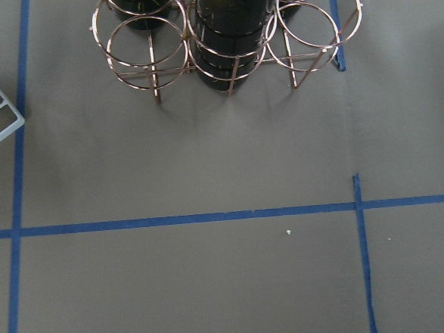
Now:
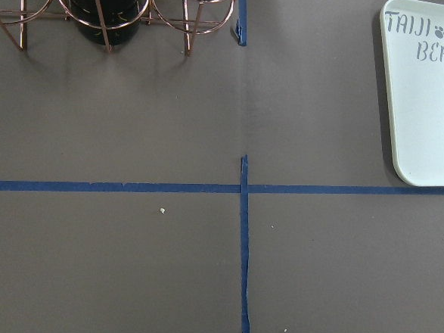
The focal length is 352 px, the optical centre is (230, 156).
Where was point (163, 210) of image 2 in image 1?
[288, 231]
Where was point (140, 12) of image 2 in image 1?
[259, 61]
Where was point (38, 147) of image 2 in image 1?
[180, 185]
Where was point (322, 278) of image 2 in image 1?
[442, 285]
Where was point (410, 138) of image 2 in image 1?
out of view
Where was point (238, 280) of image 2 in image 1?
[363, 290]
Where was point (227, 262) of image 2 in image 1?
[351, 274]
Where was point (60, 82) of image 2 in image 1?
[191, 127]
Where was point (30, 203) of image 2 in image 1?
[180, 234]
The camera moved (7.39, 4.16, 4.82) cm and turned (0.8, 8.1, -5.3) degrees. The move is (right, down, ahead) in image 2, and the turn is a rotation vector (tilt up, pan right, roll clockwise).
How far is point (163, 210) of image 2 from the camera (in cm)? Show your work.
Same point in image 1: (288, 231)
Lens distortion: small
Corrected for the turn = (288, 231) rotated by (-0.8, -8.1, 5.3) degrees = (231, 238)
Shift in x = 231 - 163 = 68 px
Pixels from centre = 231 - 230 = 1 px
Depth = (focal length × move right - pixels from centre × move ahead) / shift = (352 × 7.39 - 1 × 4.82) / 68 = (2601.28 - 4.82) / 68 = 2596.46 / 68 = 38.2 cm
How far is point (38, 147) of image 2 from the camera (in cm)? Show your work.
Same point in image 1: (180, 185)
Lens distortion: small
Corrected for the turn = (180, 185) rotated by (-0.8, -8.1, 5.3) degrees = (125, 184)
Shift in x = 125 - 38 = 87 px
Pixels from centre = 125 - 230 = -105 px
Depth = (focal length × move right - pixels from centre × move ahead) / shift = (352 × 7.39 - (-105) × 4.82) / 87 = (2601.28 - (-506.1)) / 87 = 3107.38 / 87 = 35.7 cm
